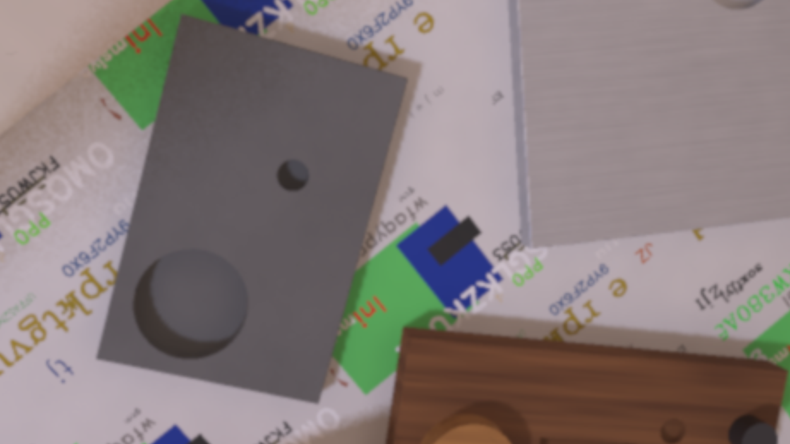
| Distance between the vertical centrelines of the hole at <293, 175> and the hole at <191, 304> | 2.7 inches |
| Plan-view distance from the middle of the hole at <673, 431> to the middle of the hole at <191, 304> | 8.8 inches |
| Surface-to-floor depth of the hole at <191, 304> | 0.4 inches |
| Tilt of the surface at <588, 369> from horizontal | 0 degrees |
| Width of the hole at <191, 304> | 1.8 inches |
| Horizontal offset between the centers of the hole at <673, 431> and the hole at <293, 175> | 8.2 inches |
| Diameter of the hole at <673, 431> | 0.5 inches |
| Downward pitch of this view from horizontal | 75 degrees |
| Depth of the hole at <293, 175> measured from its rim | 0.3 inches |
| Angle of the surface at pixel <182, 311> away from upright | 90 degrees |
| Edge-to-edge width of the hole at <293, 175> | 0.5 inches |
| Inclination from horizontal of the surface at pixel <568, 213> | 0 degrees |
